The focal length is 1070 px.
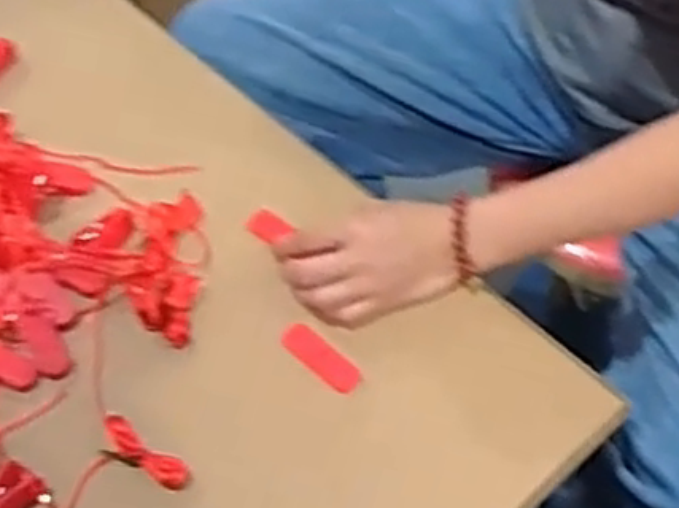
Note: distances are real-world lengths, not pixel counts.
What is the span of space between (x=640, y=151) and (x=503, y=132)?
0.830ft

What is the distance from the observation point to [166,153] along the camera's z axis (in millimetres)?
825

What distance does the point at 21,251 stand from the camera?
761 millimetres

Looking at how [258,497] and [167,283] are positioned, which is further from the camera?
[167,283]

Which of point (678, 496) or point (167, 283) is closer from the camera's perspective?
point (678, 496)

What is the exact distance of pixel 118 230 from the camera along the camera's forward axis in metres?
0.781

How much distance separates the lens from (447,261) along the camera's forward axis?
0.731 m

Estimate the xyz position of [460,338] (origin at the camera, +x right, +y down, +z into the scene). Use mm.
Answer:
(81, 57, 714)

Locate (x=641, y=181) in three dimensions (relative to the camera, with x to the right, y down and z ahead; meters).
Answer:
(0.196, -0.048, 0.690)

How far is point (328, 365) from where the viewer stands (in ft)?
2.334

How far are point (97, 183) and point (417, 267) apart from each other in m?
0.250

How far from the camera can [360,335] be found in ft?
2.363

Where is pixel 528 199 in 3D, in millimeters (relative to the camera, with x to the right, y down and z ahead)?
(125, -36, 704)

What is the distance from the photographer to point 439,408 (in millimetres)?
689

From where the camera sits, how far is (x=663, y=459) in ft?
2.275

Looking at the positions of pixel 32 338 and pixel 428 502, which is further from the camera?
pixel 32 338

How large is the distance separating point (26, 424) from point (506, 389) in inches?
12.18

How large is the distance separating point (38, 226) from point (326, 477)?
27.1 cm

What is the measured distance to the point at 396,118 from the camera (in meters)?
0.968

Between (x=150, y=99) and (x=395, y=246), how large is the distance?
0.233 meters

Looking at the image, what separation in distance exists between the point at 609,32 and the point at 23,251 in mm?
450
